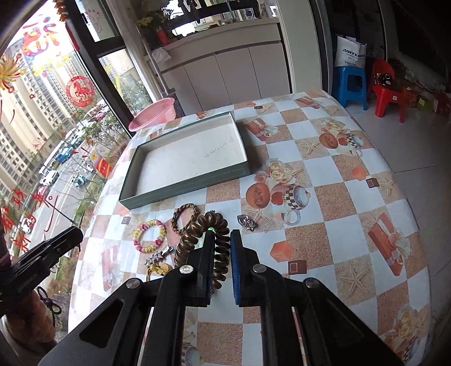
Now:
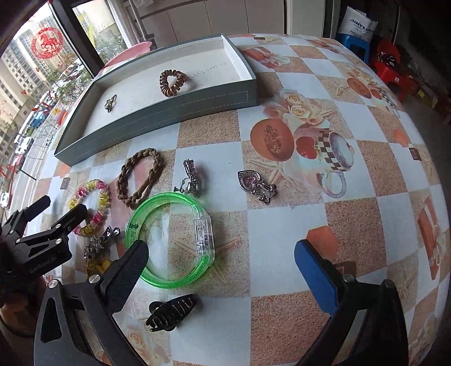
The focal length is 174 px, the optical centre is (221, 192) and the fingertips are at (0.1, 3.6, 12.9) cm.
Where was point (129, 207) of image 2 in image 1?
[179, 235]
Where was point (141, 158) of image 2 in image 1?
[184, 208]
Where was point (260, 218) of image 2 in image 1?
[248, 238]
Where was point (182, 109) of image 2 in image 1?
[207, 180]
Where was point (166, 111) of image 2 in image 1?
[198, 181]
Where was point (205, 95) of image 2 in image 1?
[220, 172]
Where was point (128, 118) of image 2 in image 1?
[175, 185]
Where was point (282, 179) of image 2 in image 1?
[261, 218]
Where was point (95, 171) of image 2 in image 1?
[152, 214]
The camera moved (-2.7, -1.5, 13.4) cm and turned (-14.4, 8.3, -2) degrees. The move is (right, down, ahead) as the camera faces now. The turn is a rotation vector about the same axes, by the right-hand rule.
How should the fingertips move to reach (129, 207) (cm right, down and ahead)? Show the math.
In image 1: (179, 235)
Lens distortion: too large to triangulate
Depth by eye ≈ 14.9 cm
Right of the camera ≈ -8.7 cm
Down from the camera ≈ 1.4 cm
From the fingertips = (right, down, depth) - fingertips = (-8.7, 1.4, 14.9) - (0.1, 3.6, 12.9) = (-8.8, -2.2, 2.0) cm
Is that point where the fingertips would close? no
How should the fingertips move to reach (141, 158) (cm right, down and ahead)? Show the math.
In image 1: (184, 208)
Lens distortion: too large to triangulate
Depth by eye ≈ 16.9 cm
Right of the camera ≈ -8.5 cm
Down from the camera ≈ -3.6 cm
From the fingertips = (right, down, depth) - fingertips = (-8.5, -3.6, 16.9) - (0.1, 3.6, 12.9) = (-8.6, -7.2, 4.0) cm
Is that point where the fingertips would close? no
